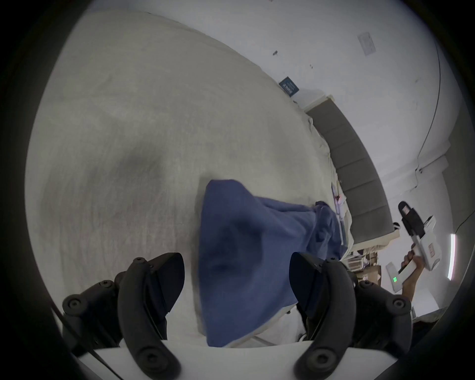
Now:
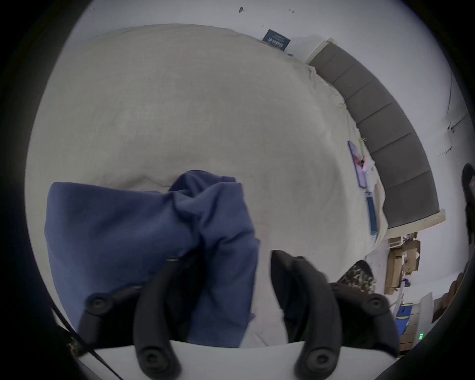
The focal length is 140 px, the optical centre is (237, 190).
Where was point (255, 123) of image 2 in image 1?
[301, 171]
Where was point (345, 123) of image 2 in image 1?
[329, 169]
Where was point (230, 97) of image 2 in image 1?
[290, 150]
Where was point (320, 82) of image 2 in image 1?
[315, 132]
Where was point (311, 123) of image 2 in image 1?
[316, 171]
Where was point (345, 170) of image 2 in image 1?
[330, 202]
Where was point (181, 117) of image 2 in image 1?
[280, 159]
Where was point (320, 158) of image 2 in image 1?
[321, 194]
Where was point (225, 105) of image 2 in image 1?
[290, 156]
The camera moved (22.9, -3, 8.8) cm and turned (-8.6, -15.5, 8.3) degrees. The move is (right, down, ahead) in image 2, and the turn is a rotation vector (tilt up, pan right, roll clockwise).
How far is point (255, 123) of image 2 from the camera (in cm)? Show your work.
Match in image 1: (301, 171)
Lens distortion: too large to triangulate
Depth ≈ 21.0 cm
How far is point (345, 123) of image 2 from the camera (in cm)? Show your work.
Match in image 1: (329, 169)
Lens distortion: too large to triangulate
Depth ≈ 40.8 cm
